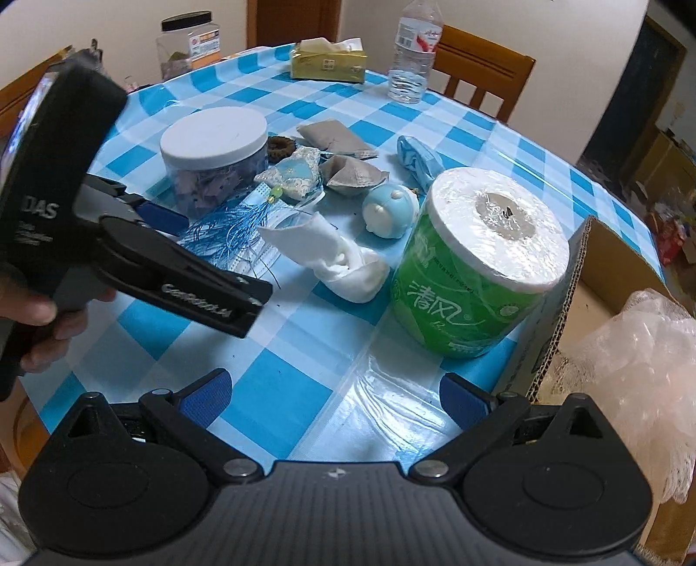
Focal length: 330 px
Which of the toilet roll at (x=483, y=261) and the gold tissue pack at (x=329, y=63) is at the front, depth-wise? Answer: The toilet roll.
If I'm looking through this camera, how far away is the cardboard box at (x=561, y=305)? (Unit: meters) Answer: 0.170 m.
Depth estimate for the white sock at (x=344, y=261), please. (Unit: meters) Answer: 0.216 m.
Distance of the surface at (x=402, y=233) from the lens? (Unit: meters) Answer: 0.260 m.
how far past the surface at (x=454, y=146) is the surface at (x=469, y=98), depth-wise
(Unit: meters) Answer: 1.224 m.
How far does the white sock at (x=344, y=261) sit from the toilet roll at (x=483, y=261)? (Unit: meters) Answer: 0.097 m.
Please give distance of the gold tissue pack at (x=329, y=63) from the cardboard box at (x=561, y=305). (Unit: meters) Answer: 0.520 m.
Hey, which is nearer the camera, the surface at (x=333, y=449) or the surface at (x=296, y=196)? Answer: The surface at (x=333, y=449).
